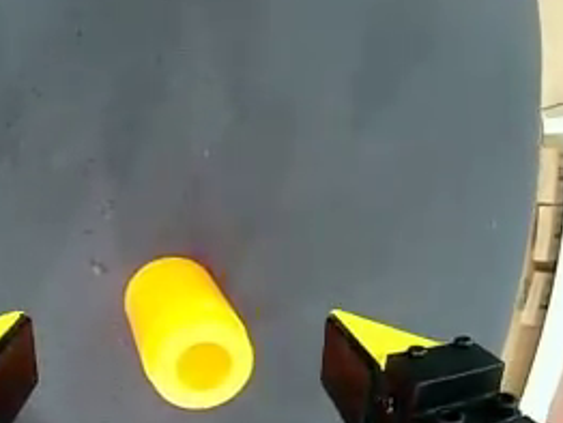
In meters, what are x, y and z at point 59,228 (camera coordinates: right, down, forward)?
(-0.072, 0.007, 0.135)

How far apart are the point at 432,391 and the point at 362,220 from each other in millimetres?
106

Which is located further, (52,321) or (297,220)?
(297,220)

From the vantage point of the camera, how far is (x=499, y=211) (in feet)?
0.659

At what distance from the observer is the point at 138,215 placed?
0.144m

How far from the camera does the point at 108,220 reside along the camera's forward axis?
14.1 centimetres

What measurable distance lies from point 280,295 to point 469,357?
0.094 meters

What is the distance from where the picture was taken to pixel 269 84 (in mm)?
155

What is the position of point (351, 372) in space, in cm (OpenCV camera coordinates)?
(1.6, 3.5, 9.5)

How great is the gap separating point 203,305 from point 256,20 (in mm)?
100

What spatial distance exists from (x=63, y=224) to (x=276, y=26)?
101mm

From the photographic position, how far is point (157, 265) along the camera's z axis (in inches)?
5.68

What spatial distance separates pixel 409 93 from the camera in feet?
0.577

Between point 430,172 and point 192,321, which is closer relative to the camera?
point 192,321

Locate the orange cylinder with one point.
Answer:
[188,331]

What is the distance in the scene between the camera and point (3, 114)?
12.4 cm

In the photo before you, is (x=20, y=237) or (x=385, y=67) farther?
(x=385, y=67)

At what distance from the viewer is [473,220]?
19.5cm
